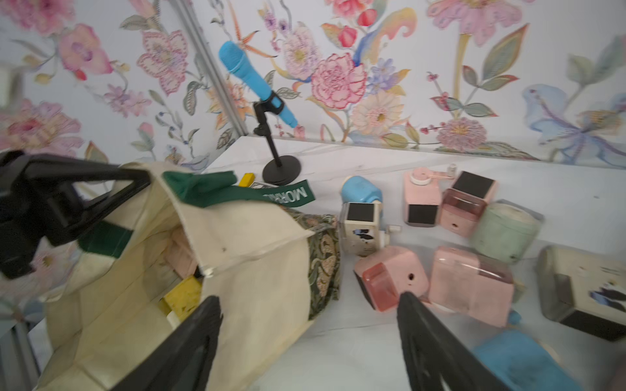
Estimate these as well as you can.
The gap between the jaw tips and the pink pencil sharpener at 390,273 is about 22 centimeters.
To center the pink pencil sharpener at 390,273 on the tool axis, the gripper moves 11 centimeters right and 13 centimeters down.
